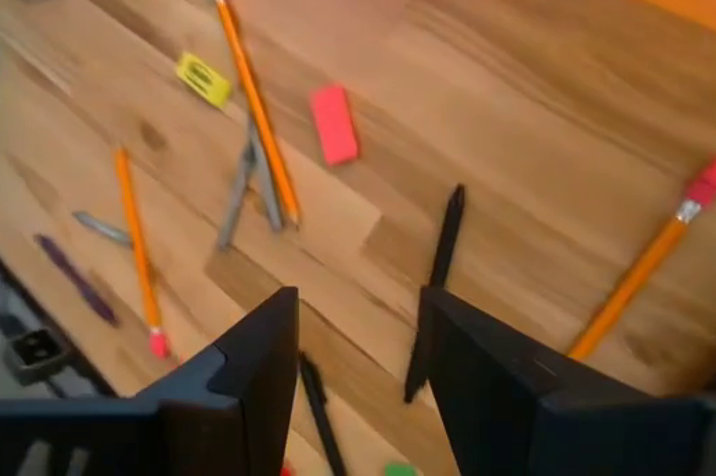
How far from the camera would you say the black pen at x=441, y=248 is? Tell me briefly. Depth: 27.2cm.
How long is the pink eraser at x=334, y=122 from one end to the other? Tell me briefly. I'd say 5.2cm.
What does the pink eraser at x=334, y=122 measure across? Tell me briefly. 2.5cm wide.
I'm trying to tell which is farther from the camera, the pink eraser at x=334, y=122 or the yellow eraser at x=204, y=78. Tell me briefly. The yellow eraser is the more distant one.
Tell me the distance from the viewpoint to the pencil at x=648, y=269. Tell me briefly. The depth is 22.2cm.
